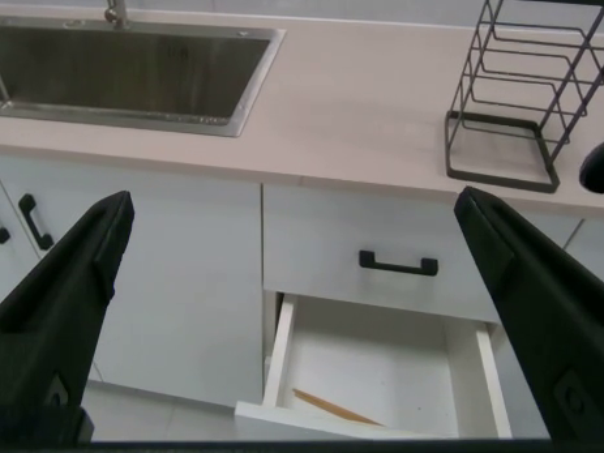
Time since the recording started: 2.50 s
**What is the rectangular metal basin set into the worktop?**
It is a kitchen sink.

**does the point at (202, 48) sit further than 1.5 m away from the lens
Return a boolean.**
false

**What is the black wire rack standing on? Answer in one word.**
Countertop

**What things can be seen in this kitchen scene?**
There is a sink with a tap, a countertop, a black wire rack, white cabinets and drawers with black handles, and a thin brown item.

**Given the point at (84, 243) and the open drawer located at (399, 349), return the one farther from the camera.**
the open drawer located at (399, 349)

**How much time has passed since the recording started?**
2.50 s

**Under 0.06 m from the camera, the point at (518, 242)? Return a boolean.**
false

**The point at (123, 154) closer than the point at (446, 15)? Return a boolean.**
true

